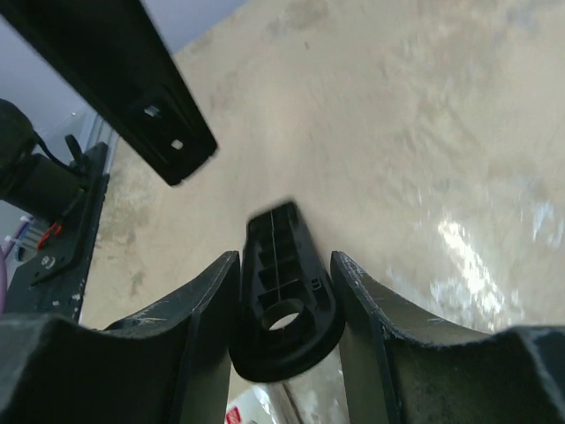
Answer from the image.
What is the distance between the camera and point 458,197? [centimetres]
Its depth is about 19.1 cm.
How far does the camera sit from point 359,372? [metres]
I'd say 0.095 m.
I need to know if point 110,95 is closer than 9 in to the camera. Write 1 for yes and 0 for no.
1
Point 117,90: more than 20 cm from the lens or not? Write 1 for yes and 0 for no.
0
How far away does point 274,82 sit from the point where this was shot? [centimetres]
Roughly 34.9 cm from the viewpoint.
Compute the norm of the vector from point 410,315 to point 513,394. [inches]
1.7 in or so.
